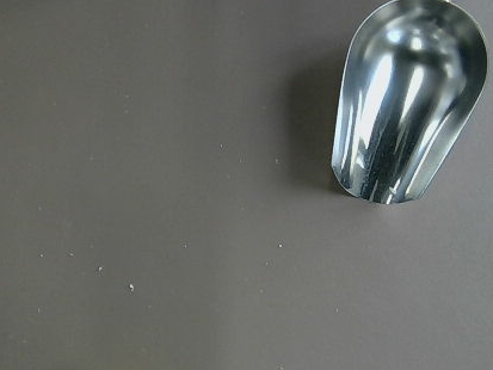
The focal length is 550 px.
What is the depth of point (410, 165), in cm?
39.0
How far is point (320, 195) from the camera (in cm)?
40.9
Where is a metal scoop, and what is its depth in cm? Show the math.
Location: (416, 61)
Endpoints: (360, 26), (485, 48)
Apparent size = sqrt((485 - 360)^2 + (48 - 26)^2) = 127 px
True size ≈ 8.5 cm
Distance = focal length * true size / apparent size = 550 * 8.5 / 127 = 36.8 cm
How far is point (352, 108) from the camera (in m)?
0.391
